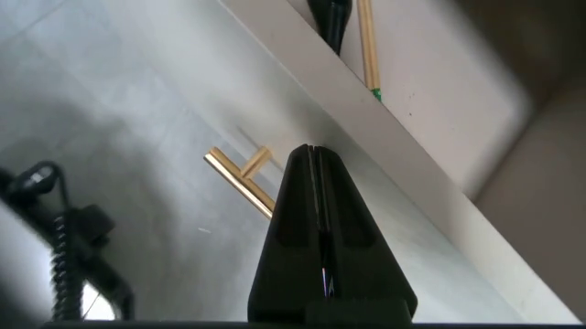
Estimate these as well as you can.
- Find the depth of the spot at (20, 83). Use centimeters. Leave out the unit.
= 57.9
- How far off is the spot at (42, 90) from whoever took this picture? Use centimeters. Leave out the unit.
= 58.7
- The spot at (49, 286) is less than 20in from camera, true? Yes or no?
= Yes
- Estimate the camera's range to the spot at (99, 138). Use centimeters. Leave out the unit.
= 60.7
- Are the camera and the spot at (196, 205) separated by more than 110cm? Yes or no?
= No
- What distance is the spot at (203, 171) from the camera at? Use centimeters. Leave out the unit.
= 64.4
